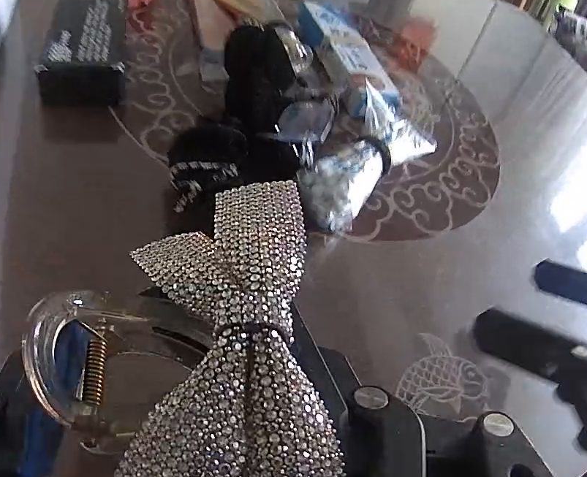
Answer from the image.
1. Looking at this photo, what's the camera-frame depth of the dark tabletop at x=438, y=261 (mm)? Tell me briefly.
That's 284 mm.
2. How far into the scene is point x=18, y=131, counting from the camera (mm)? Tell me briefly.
238 mm from the camera.
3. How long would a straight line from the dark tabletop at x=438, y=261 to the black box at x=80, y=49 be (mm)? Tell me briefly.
~270 mm
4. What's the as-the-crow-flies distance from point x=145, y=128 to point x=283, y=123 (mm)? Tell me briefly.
91 mm
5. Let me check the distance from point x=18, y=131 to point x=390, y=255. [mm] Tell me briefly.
Straight line: 245 mm.
